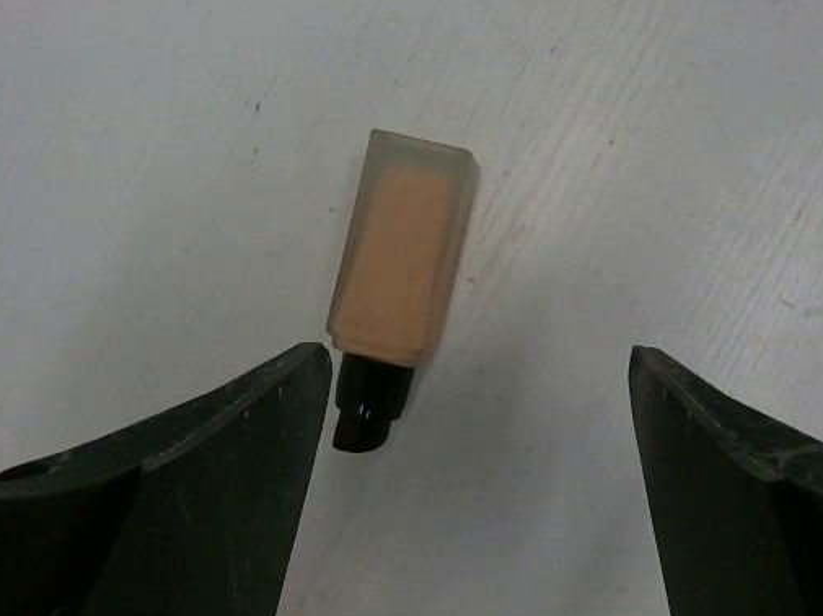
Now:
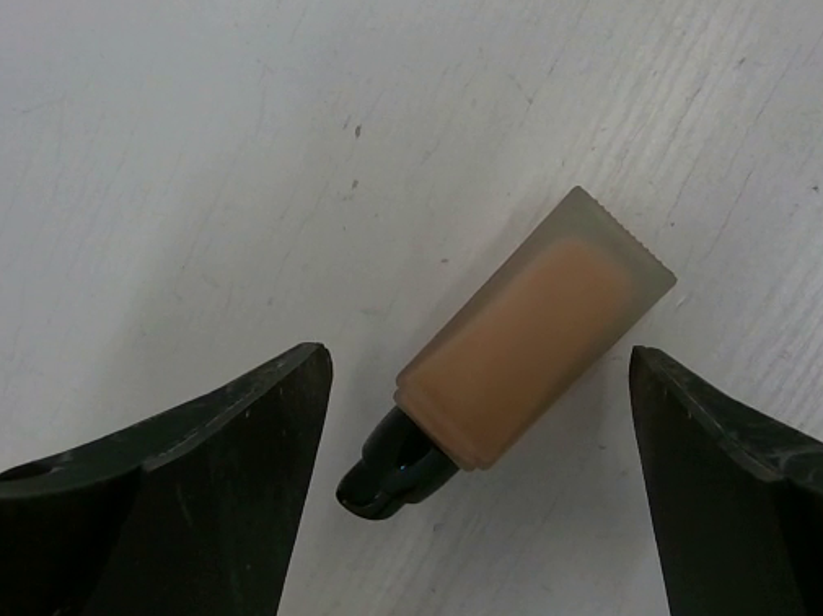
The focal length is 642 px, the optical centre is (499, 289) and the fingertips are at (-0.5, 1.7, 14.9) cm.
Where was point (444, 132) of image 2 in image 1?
[328, 107]
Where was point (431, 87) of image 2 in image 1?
[316, 71]
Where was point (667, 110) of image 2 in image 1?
[498, 85]
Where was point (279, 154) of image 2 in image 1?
[190, 127]
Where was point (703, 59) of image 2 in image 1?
[524, 47]
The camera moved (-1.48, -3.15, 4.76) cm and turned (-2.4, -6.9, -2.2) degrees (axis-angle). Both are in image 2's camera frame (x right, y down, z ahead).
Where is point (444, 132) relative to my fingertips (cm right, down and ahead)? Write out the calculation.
In image 1: (328, 107)
Lens distortion: small
Without the rotation = (328, 107) rotated by (2.4, 6.9, 2.2) degrees = (414, 77)
Shift in y = 77 - 132 = -55 px
Pixels from centre = 77 - 289 = -212 px
Depth = (focal length × move down - pixels from centre × move ahead) / shift = (642 × (-3.15) - (-212) × 4.76) / (-55) = (-2022.3 - (-1009.12)) / (-55) = -1013.18 / (-55) = 18.4 cm
Right of the camera = (x - centre x) × depth / focal length = (444 - 499) × 18.4 / 642 = -1.6 cm
Down from the camera = (y - centre y) × depth / focal length = (132 - 289) × 18.4 / 642 = -4.5 cm
From the fingertips = (right, down, depth) - fingertips = (-1.6, -4.5, 18.4) - (-0.5, 1.7, 14.9) = (-1.1, -6.2, 3.5) cm
Between the fingers? no
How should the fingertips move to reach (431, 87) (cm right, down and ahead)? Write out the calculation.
In image 1: (316, 71)
Lens distortion: small
Without the rotation = (316, 71) rotated by (2.4, 6.9, 2.2) degrees = (404, 41)
Shift in y = 41 - 87 = -46 px
Pixels from centre = 41 - 289 = -248 px
Depth = (focal length × move down - pixels from centre × move ahead) / shift = (642 × (-3.15) - (-248) × 4.76) / (-46) = (-2022.3 - (-1180.48)) / (-46) = -841.82 / (-46) = 18.3 cm
Right of the camera = (x - centre x) × depth / focal length = (431 - 499) × 18.3 / 642 = -1.9 cm
Down from the camera = (y - centre y) × depth / focal length = (87 - 289) × 18.3 / 642 = -5.8 cm
From the fingertips = (right, down, depth) - fingertips = (-1.9, -5.8, 18.3) - (-0.5, 1.7, 14.9) = (-1.4, -7.5, 3.4) cm
Between the fingers? no
